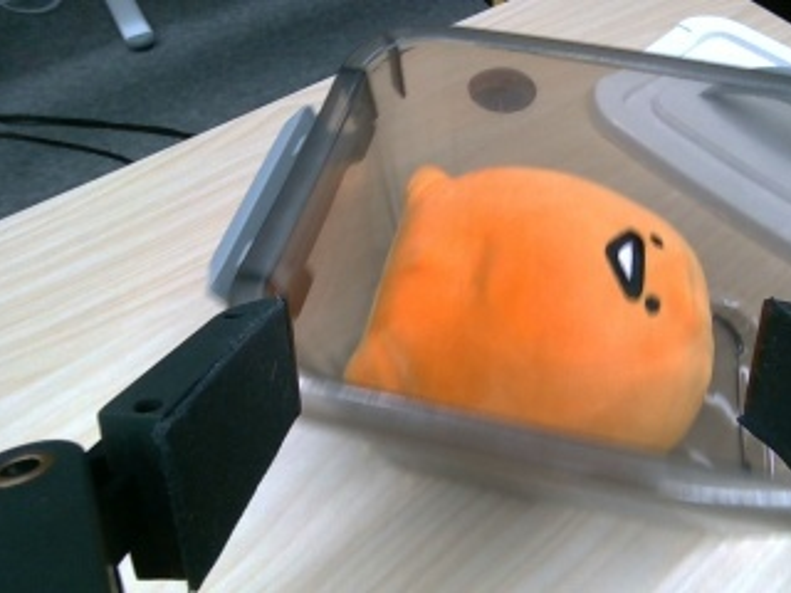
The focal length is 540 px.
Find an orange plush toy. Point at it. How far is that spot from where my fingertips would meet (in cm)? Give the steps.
Where the fingertips would meet: at (520, 332), depth ~ 11.4 cm
Orange plush toy: at (537, 327), depth ~ 17.7 cm
Forward = object depth - fingertip depth = 17.7 - 11.4 = 6.3 cm
Right of the fingertips ~ 1.1 cm
Down from the fingertips ~ 0.3 cm
Distance = sqrt(forward**2 + right**2 + down**2) = sqrt(6.3**2 + 1.1**2 + 0.3**2) = 6.4 cm
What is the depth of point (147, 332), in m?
0.283
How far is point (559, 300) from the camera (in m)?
0.179
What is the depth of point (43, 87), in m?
1.284
